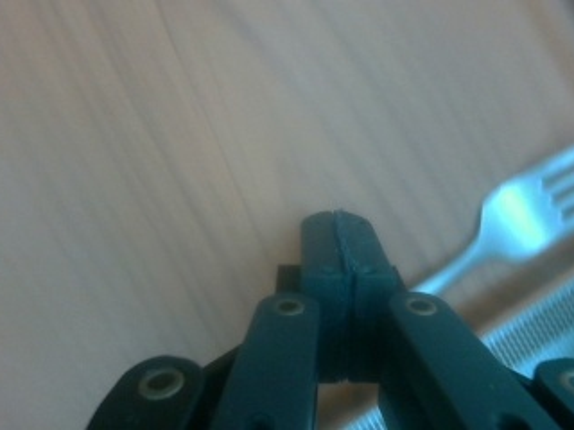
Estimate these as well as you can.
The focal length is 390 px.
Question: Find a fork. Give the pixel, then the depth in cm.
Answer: 544,210, 12.5 centimetres

